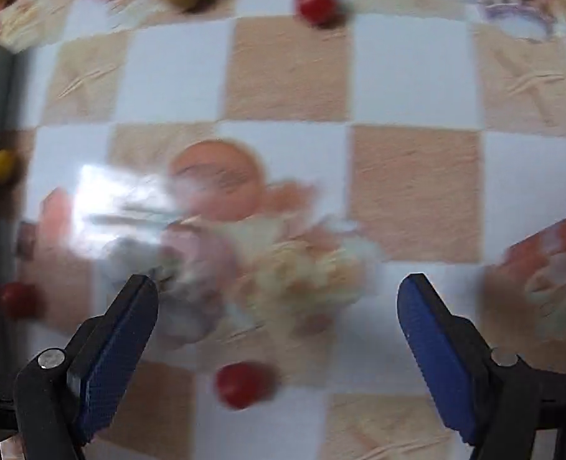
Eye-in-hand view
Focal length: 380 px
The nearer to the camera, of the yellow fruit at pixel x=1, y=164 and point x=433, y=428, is point x=433, y=428.
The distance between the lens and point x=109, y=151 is 19.8 cm.
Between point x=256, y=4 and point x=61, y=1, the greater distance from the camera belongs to point x=61, y=1.
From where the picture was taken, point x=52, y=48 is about 21.4 cm away.
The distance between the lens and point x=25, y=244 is 20.6 cm.
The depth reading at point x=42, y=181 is 20.6 cm.
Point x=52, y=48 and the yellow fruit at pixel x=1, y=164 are 9.1 cm apart.
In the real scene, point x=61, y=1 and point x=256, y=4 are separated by 16.5 cm, point to point.
